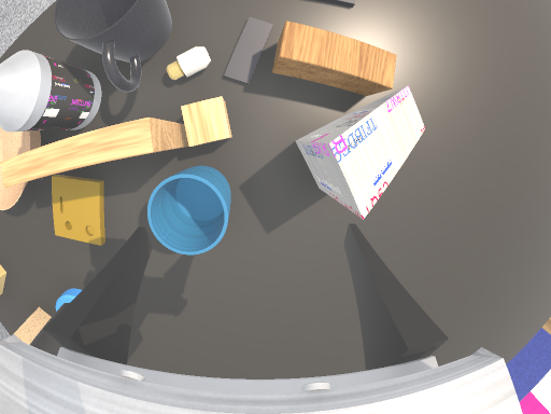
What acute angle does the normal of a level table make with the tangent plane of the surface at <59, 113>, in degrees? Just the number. 0
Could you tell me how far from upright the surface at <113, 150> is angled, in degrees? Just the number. 90
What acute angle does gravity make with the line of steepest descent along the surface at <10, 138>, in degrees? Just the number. 90
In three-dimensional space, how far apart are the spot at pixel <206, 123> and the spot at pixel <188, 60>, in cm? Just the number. 6
